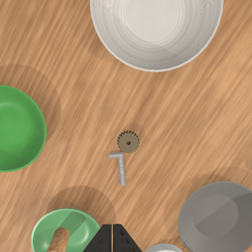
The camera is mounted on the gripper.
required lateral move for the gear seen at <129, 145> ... right
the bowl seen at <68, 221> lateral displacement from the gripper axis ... 7.7 centimetres left
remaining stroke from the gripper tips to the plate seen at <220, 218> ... 22.2 centimetres
